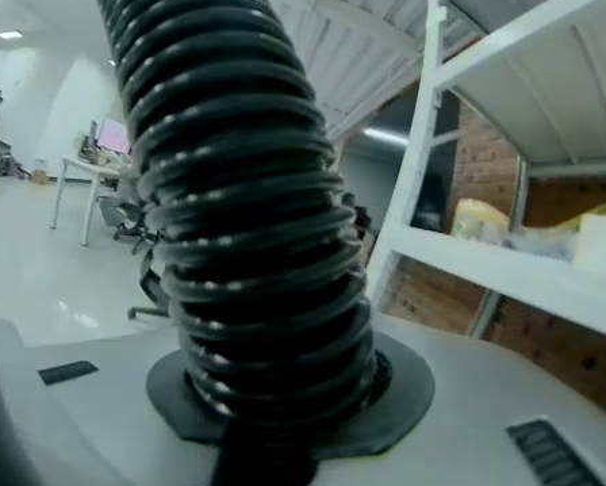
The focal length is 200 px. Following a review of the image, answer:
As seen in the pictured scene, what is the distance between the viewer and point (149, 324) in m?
1.116

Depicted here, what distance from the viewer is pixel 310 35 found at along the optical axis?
63.20 inches

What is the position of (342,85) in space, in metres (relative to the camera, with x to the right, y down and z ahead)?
(0.631, -2.281, 2.457)

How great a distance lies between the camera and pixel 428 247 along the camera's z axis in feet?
1.142

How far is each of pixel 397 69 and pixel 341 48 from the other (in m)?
0.717

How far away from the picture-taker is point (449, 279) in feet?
3.046

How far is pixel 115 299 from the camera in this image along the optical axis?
3.694 feet

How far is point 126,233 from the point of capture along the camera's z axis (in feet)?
6.035

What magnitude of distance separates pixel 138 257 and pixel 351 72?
3.386 meters

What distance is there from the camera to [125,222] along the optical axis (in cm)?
179.1

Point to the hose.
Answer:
(246, 267)

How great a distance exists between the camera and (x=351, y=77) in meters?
2.217

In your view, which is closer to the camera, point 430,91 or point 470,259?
point 470,259

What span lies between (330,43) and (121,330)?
126.87 inches

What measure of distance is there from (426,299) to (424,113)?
0.959 meters

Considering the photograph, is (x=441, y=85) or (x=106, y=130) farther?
(x=106, y=130)

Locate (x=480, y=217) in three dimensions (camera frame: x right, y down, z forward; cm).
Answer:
(36.8, -3.8, 35.2)

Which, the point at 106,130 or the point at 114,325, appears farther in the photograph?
the point at 106,130
